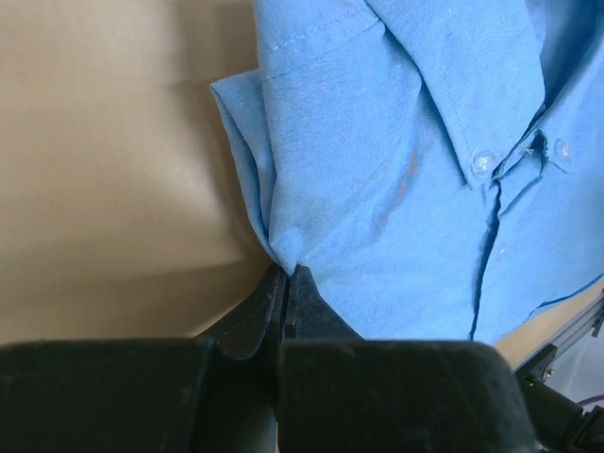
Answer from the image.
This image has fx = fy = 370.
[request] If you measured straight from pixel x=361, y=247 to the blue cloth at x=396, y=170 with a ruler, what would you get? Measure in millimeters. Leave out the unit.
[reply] 32
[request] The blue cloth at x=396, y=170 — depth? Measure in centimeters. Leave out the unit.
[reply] 13.7
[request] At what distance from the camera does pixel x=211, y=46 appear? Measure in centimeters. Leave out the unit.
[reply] 10.2
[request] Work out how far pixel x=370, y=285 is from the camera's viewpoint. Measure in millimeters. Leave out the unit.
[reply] 157
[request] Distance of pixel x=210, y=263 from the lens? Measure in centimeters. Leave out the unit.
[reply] 12.6
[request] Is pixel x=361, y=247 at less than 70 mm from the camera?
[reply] No.
